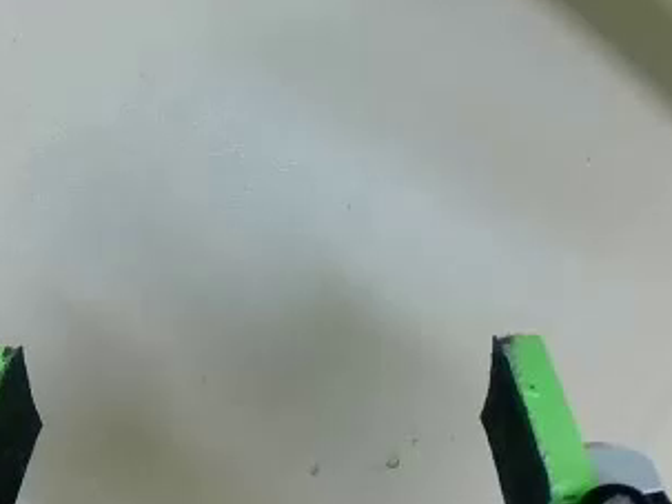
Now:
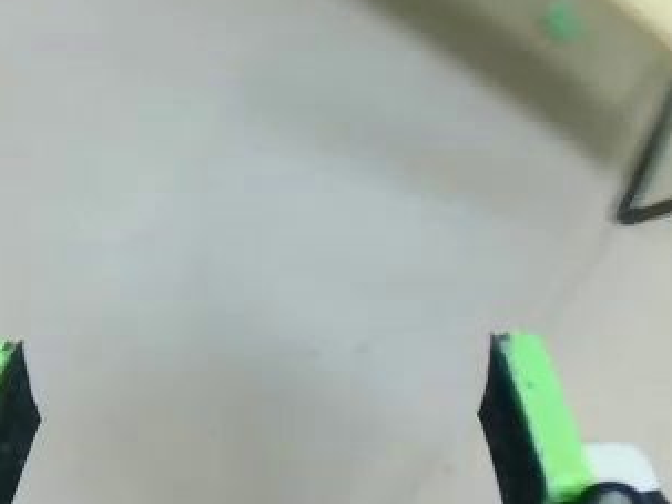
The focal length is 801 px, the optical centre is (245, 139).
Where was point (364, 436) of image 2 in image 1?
out of view
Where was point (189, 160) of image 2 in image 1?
[126, 150]
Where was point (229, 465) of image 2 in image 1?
out of view
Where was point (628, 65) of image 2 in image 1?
out of view
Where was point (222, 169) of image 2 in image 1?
[181, 168]
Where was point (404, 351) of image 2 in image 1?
[451, 463]
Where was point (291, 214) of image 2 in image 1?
[292, 247]
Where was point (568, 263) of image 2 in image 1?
out of view
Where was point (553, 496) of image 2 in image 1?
on the gripper
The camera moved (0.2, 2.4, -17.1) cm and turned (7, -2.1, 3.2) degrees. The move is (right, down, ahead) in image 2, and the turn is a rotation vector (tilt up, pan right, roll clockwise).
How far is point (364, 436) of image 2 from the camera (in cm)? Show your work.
Match in image 1: out of view, so can't triangulate
Estimated depth ~ 39.3 cm
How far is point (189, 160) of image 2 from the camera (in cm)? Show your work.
Match in image 1: (126, 150)
Lens distortion: small
With the camera's turn undone = (126, 150) rotated by (-7, 2.1, -3.2) degrees = (158, 254)
Parallax in y = 254 - 160 = 94 px
Pixels from centre = 254 - 139 = 115 px
Depth = (focal length * move down - pixels from centre * move ahead) / parallax = (801 * 2.4 - 115 * (-17.1)) / 94 = (1922.4 - (-1966.5)) / 94 = 3888.9 / 94 = 41.4 cm
